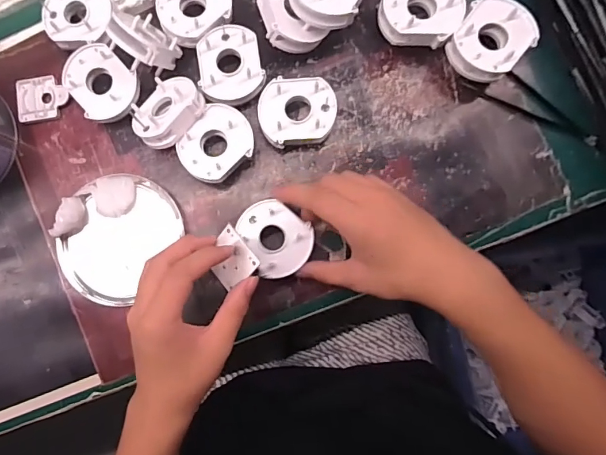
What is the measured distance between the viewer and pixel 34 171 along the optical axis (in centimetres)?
43.2

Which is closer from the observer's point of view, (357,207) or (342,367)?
(357,207)

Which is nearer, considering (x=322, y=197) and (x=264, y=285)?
(x=322, y=197)

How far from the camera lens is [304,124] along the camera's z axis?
418mm

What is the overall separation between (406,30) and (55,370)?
0.468m

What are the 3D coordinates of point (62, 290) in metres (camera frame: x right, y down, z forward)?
(-0.248, 0.065, 0.425)

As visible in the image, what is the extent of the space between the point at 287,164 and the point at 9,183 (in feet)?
0.960

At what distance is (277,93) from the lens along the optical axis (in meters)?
0.416

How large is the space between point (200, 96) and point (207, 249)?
0.158m

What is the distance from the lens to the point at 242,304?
347mm

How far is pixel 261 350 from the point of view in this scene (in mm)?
622

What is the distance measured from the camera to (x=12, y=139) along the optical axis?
42.6cm

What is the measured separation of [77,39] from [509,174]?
1.422 ft

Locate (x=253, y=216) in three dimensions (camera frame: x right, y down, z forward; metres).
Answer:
(-0.048, -0.010, 0.413)

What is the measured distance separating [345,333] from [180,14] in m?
0.436

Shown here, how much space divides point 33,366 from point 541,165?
1.738 ft

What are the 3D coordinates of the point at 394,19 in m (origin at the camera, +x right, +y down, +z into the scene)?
(0.077, -0.183, 0.419)

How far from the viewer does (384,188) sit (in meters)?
0.386

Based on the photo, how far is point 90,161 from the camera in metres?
0.437

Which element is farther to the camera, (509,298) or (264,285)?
(264,285)

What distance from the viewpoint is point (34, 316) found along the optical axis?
42.2 centimetres

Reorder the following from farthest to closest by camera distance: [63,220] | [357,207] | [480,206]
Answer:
[480,206]
[63,220]
[357,207]

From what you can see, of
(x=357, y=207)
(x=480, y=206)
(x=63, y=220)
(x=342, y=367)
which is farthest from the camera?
(x=342, y=367)
